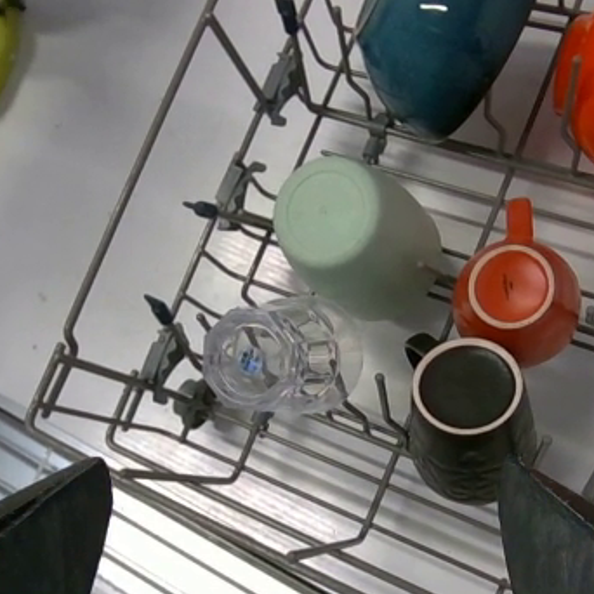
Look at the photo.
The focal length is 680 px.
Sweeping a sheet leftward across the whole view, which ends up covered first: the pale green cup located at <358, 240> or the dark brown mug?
the dark brown mug
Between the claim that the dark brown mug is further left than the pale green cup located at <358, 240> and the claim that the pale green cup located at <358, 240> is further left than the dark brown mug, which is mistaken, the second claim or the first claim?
the first claim
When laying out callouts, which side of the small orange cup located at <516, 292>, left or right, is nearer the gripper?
left
